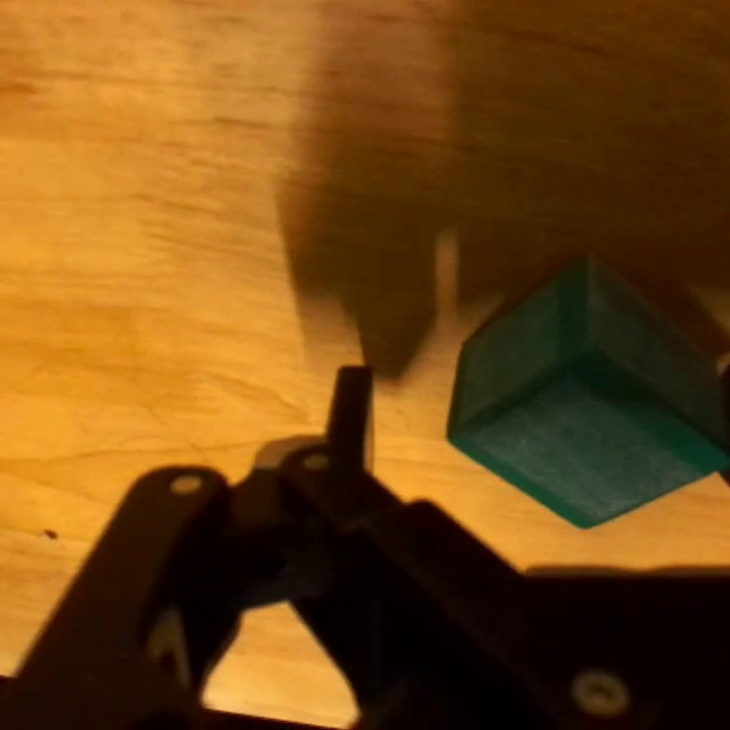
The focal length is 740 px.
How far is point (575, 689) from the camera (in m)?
0.067
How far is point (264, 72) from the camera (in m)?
0.129
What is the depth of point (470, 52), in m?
0.121
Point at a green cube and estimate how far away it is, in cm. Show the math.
Pixel: (585, 417)
Endpoints: (493, 321), (675, 488)
Span in the image = sqrt((675 - 493)^2 + (488 - 321)^2) = 247 px
Actual span: about 4.7 cm
Distance = focal length * actual span / span in the image = 740 * 4.7 / 247 = 14.1 cm
